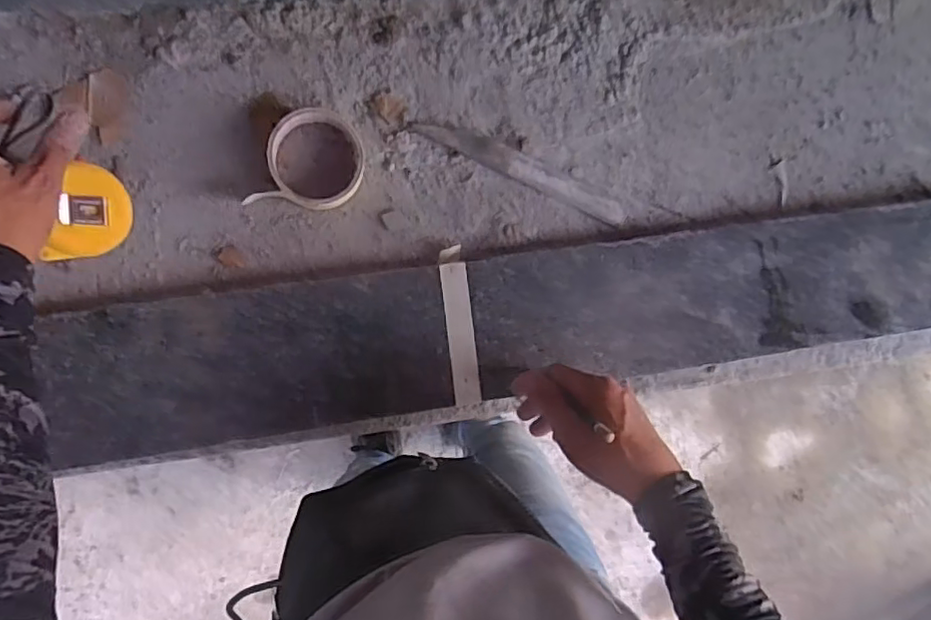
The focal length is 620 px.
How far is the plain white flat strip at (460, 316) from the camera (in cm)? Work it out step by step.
Edge pixels: (450, 247), (469, 408)
Real span ~ 15.2 cm
Span in pixels = sqrt((469 - 450)**2 + (408 - 247)**2) = 162 px
Distance = focal length * real span / span in pixels = 620 * 15.2 / 162 = 58.2 cm
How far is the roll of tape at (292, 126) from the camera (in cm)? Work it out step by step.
Edge pixels: (242, 205), (359, 136)
Real span ~ 12.1 cm
Span in pixels = sqrt((359 - 242)**2 + (205 - 136)**2) = 136 px
Distance = focal length * real span / span in pixels = 620 * 12.1 / 136 = 55.2 cm
